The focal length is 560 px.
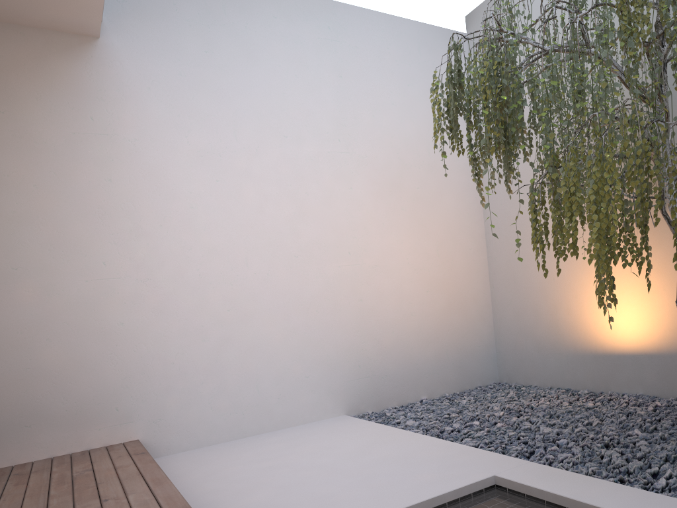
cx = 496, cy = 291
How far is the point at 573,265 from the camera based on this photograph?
14.0ft

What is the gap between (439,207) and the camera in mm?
4818

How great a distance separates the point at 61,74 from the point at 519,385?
3793 mm

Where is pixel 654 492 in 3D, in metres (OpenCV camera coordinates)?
(0.61, 0.76, 2.10)

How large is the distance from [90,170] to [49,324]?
3.04 feet

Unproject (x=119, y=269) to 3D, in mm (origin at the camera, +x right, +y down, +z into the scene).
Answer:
(-2281, -134, 3378)

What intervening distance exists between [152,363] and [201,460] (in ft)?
2.36

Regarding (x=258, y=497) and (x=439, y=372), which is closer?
(x=258, y=497)

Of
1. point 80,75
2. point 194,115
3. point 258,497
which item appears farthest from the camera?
point 194,115

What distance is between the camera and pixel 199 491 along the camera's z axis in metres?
2.62

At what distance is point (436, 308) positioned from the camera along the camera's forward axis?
4.73m

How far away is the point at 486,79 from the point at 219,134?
7.42 feet

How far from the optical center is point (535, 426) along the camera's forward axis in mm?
3261

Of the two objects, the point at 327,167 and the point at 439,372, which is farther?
the point at 439,372

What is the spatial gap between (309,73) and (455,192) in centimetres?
150

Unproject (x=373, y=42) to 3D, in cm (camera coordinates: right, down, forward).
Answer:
(-103, -202, 452)

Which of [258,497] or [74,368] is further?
[74,368]

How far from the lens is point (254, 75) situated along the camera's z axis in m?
3.94

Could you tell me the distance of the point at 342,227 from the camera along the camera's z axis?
4.26 metres

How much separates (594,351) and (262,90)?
3077 mm

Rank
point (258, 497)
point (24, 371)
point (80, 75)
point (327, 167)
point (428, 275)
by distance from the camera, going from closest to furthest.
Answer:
1. point (258, 497)
2. point (24, 371)
3. point (80, 75)
4. point (327, 167)
5. point (428, 275)

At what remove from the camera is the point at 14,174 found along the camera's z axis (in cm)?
310

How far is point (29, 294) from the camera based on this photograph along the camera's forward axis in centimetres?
311
